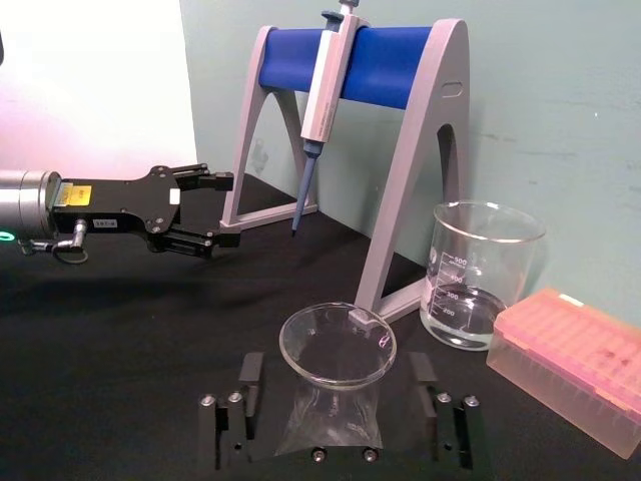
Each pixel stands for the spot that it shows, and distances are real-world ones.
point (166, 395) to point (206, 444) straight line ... 21 cm
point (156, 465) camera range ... 25 cm
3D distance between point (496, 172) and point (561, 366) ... 19 cm
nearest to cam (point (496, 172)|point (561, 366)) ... point (561, 366)
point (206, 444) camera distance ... 12 cm
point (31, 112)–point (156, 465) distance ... 90 cm
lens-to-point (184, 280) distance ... 45 cm
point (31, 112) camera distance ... 85 cm
